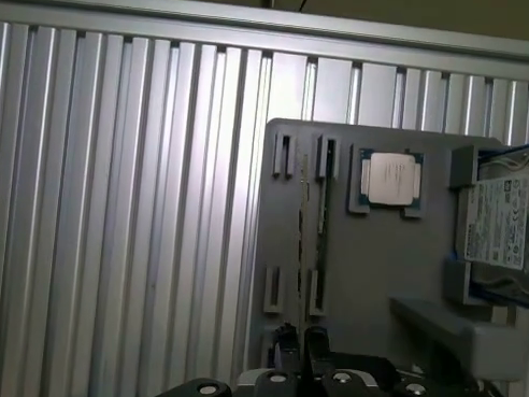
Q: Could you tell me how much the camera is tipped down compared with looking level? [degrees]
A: 86
